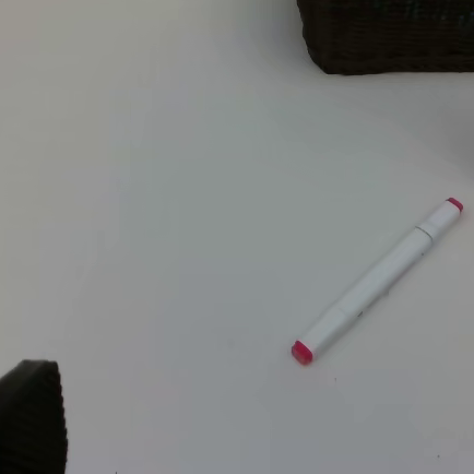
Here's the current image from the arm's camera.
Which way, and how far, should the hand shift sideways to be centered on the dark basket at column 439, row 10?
12.9 cm to the right.

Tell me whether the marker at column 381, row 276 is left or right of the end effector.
Right.

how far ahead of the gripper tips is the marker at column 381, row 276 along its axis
Approx. 26.9 cm.

